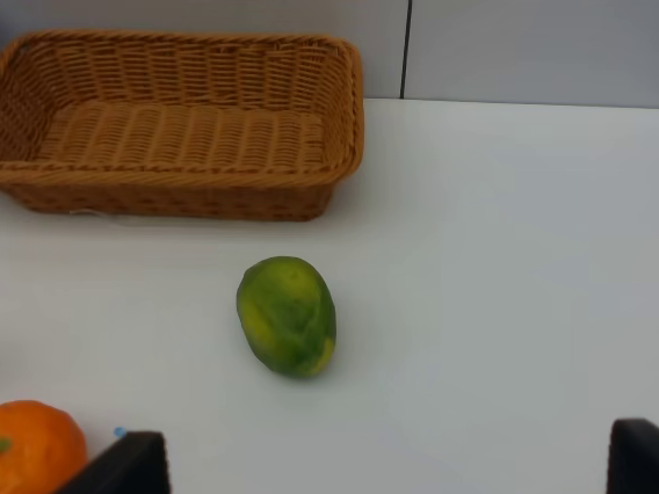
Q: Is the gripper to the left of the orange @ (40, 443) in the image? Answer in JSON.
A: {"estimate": false}
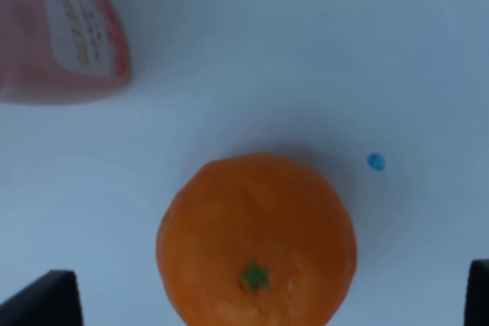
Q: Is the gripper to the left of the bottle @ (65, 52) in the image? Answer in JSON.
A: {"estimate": false}
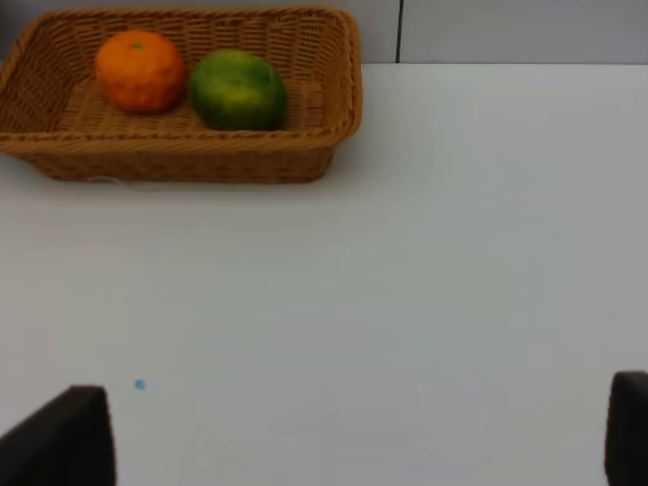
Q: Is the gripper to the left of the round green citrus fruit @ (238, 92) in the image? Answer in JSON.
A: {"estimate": false}
